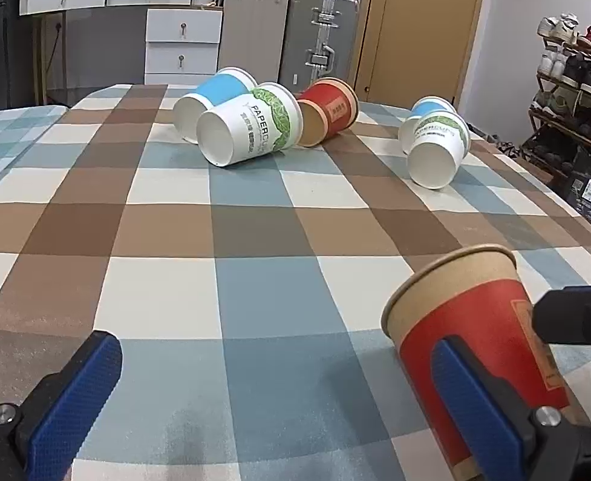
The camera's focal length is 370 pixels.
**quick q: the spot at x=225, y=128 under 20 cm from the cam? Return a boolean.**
False

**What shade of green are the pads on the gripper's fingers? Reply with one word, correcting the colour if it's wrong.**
Blue

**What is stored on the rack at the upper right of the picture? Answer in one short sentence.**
Shoes are stored on the rack.

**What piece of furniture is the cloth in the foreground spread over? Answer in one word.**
Table

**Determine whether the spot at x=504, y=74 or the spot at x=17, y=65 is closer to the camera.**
The spot at x=17, y=65

